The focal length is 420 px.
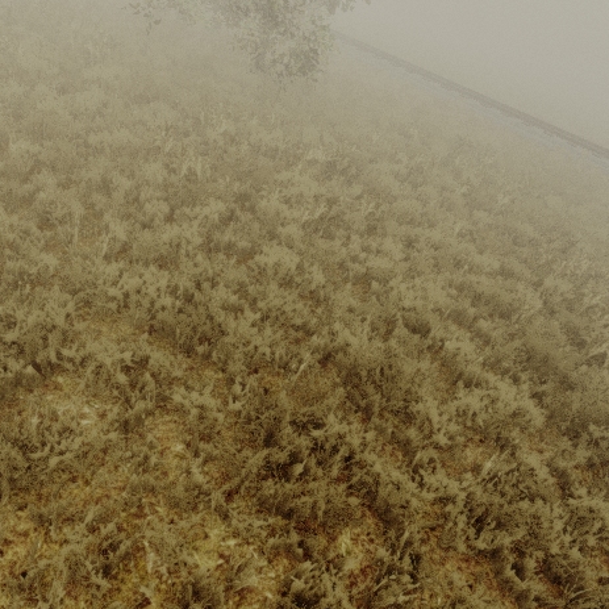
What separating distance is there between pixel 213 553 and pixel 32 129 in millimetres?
6722

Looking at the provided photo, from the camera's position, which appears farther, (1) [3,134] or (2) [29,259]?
(1) [3,134]

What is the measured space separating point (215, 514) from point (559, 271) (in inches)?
317

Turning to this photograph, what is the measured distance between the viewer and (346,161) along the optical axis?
8962 millimetres

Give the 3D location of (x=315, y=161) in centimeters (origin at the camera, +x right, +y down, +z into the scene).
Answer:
(21, -320, 910)

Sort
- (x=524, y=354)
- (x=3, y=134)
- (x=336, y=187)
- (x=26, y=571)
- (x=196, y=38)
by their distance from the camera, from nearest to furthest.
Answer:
1. (x=26, y=571)
2. (x=524, y=354)
3. (x=3, y=134)
4. (x=336, y=187)
5. (x=196, y=38)

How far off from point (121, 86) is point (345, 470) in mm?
8681

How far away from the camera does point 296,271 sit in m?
5.93

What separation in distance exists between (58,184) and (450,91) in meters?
20.8

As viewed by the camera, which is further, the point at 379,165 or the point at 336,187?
the point at 379,165

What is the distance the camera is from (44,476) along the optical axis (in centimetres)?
299

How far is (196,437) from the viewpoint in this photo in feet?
12.5

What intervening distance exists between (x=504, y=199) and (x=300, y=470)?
30.5ft

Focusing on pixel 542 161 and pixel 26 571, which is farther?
pixel 542 161

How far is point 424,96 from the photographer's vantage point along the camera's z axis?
18.7 meters

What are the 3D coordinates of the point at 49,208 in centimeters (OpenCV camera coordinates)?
(-332, -126, 517)

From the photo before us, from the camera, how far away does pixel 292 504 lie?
336 cm

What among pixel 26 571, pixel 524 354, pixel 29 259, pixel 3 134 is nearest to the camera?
pixel 26 571

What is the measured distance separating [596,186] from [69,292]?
58.3 feet

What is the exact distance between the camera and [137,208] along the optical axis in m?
6.39

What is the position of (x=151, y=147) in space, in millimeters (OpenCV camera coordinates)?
(-2801, -2879, 7311)

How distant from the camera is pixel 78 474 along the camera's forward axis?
348 cm
